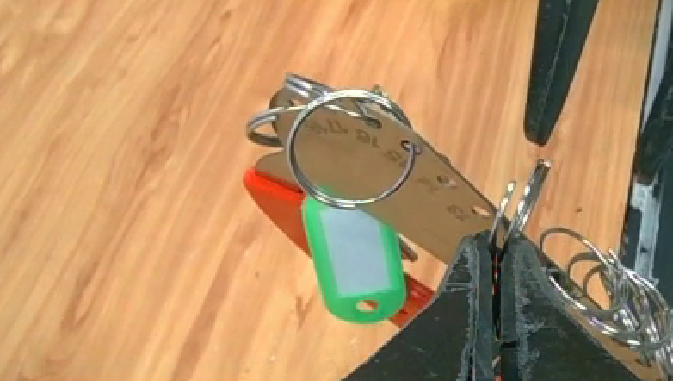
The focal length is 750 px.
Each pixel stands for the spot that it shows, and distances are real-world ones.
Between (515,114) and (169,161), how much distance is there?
0.270 meters

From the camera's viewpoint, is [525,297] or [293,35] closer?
[525,297]

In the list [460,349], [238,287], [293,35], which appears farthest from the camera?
[293,35]

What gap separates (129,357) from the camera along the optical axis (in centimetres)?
54.0

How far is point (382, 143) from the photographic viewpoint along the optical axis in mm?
136

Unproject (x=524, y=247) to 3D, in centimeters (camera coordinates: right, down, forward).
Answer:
(3.4, 1.1, 13.4)

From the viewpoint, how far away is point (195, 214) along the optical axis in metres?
0.585

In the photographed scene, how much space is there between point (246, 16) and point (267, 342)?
301mm

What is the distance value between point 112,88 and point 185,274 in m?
0.197

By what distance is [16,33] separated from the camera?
0.734 meters

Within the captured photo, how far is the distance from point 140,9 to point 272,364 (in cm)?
36.8

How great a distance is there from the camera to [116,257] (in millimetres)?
583

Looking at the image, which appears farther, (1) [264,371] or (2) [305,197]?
(1) [264,371]

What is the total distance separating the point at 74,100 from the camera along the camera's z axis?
0.674m

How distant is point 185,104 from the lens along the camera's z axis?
64.4cm

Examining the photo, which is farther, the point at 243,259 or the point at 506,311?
the point at 243,259

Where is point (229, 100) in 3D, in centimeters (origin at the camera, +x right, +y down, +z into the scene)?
(-8.2, -7.3, 63.4)

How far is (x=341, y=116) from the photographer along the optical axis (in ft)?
0.444

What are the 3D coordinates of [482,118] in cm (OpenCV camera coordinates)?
(11.3, -5.6, 56.3)

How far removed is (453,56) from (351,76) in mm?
84

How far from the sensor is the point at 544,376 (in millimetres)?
79

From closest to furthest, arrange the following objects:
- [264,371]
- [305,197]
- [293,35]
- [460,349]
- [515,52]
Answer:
1. [460,349]
2. [305,197]
3. [264,371]
4. [515,52]
5. [293,35]

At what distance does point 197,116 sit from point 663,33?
383mm
